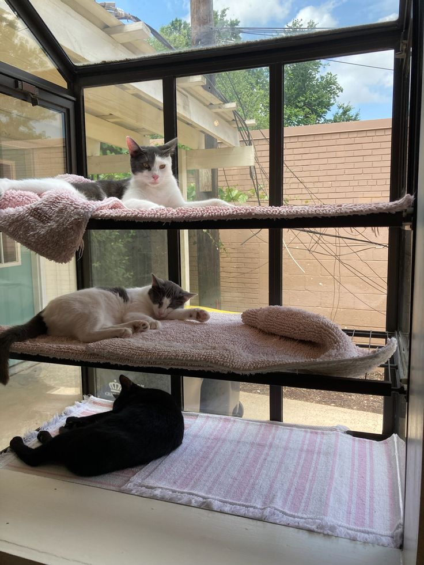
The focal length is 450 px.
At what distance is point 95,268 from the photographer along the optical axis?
2.20 metres

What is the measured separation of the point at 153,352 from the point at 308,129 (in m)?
1.07

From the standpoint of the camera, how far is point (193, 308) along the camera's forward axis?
1.65m

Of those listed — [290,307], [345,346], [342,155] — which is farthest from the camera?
[342,155]

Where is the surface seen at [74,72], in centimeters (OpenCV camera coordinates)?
(-62, -94, 201)

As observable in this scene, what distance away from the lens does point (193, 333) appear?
1.41 metres

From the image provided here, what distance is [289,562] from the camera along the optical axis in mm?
1123

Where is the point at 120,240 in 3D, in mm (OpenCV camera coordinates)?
(-440, -201, 2141)

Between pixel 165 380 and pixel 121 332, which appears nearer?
pixel 121 332

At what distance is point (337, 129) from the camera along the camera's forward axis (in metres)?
1.68

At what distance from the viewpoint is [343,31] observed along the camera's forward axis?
5.16 feet

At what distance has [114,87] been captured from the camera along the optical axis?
200cm

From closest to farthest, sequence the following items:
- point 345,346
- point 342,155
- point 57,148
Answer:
point 345,346, point 342,155, point 57,148

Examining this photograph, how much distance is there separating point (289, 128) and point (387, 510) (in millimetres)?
1363

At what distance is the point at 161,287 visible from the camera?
1636mm

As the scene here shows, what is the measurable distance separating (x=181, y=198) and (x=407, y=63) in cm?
90

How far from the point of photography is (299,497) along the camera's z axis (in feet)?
4.56

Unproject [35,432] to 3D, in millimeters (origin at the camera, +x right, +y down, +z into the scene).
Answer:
(-732, 621, 1855)

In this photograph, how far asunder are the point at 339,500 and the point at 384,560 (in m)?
0.25

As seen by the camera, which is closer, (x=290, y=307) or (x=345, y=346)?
(x=345, y=346)

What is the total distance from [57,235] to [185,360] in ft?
1.62

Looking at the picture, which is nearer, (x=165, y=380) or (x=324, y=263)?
(x=324, y=263)

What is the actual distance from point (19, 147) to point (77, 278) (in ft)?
2.12
